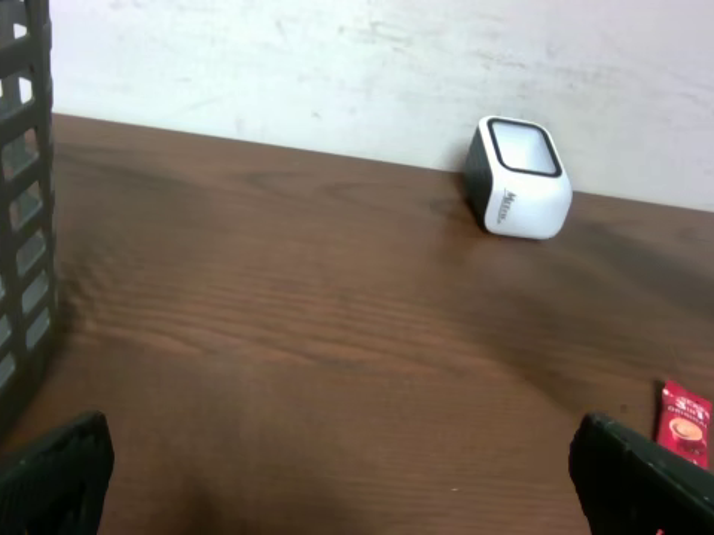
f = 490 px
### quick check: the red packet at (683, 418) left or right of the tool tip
right

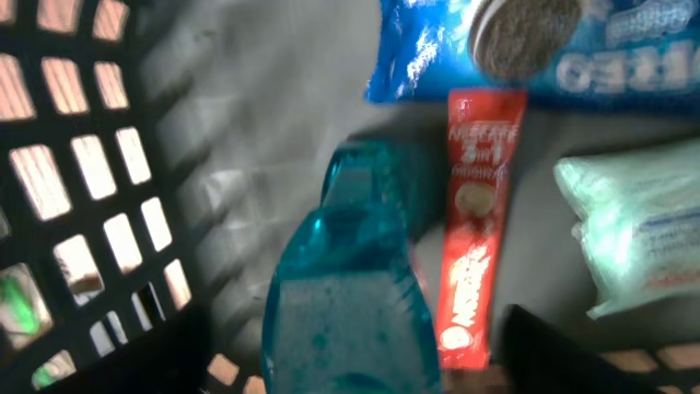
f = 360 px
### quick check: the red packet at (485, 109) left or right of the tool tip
right

